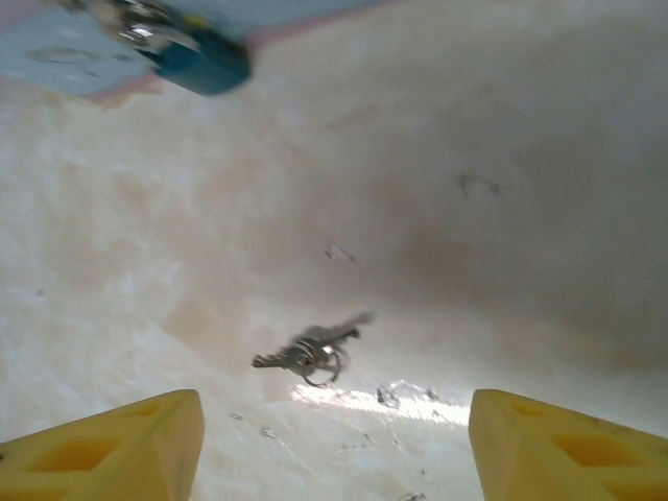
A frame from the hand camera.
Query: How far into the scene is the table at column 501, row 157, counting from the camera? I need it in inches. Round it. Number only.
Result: 5
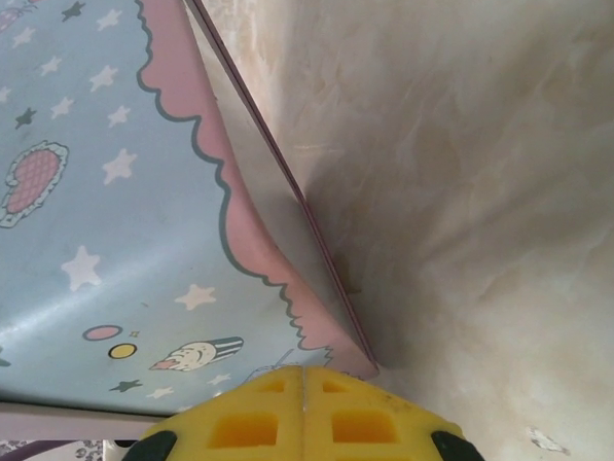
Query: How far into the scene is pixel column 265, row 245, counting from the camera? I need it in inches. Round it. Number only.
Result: 3
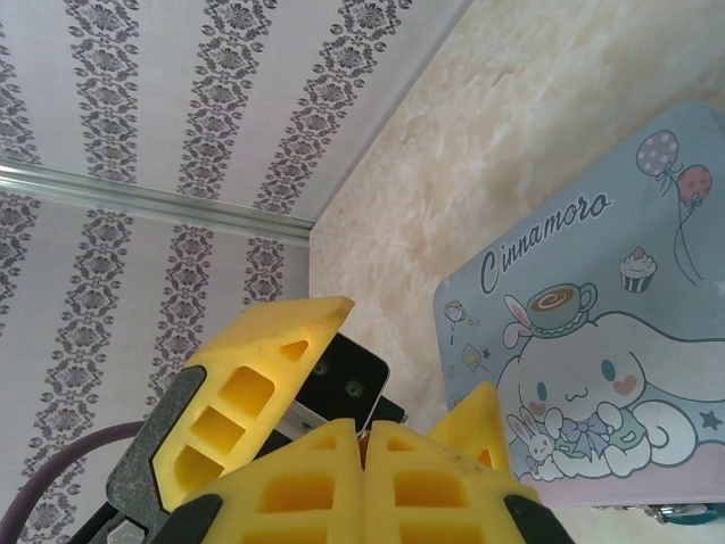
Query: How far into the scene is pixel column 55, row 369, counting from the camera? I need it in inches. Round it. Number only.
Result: 25
